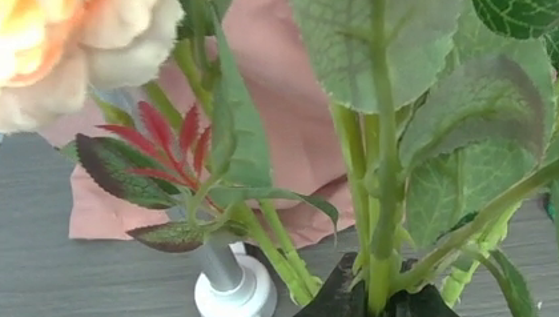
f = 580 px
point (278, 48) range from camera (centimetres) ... 32
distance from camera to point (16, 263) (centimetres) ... 51
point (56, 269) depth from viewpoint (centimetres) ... 50
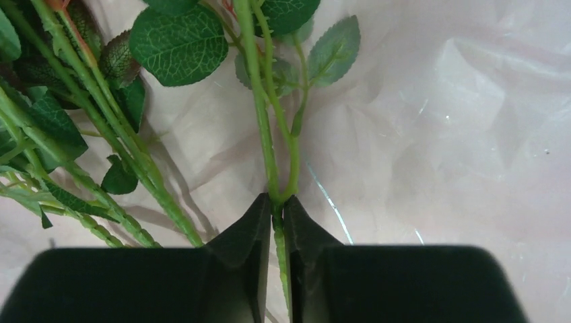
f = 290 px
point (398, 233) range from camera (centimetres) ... 15
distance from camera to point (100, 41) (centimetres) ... 13
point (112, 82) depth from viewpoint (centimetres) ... 13
